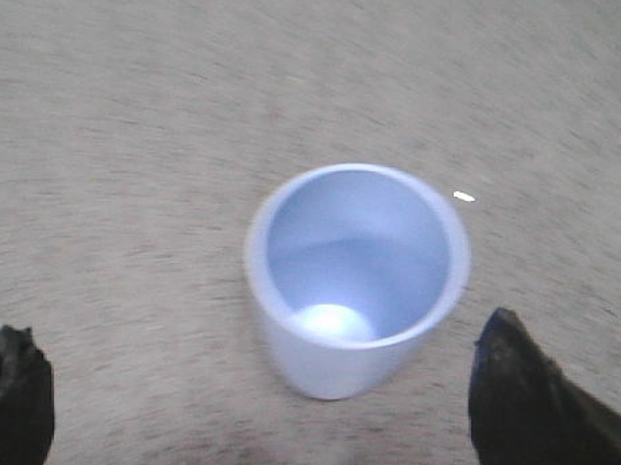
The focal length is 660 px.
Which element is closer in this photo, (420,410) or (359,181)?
(359,181)

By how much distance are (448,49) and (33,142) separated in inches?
10.78

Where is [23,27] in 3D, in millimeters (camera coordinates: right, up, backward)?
(-192, 137, -439)

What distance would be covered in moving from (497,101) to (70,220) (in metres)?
0.27

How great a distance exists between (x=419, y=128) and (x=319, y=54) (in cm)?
8.6

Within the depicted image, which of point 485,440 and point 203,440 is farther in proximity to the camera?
point 203,440

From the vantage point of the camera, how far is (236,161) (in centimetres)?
39.2

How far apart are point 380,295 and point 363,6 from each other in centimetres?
24.2

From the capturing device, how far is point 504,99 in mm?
430

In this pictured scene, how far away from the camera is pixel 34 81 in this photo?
41.5 cm

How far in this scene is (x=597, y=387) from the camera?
1.093ft

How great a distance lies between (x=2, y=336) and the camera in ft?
0.30

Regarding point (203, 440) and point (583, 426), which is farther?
point (203, 440)

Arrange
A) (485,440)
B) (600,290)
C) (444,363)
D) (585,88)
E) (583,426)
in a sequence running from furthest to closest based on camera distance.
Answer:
(585,88) > (600,290) > (444,363) > (485,440) > (583,426)

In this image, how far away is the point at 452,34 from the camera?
0.46 meters

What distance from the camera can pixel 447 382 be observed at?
33.0 centimetres

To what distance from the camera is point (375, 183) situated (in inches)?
10.49

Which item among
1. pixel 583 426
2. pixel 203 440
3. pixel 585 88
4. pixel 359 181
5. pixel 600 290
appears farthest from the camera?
pixel 585 88

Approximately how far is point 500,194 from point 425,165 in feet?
0.15

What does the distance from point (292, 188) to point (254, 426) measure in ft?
0.41

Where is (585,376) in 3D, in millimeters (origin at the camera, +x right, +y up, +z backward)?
(135, -71, -336)

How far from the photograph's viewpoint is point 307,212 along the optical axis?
0.916ft

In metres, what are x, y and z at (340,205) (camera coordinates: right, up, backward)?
(0.013, 0.011, -0.280)
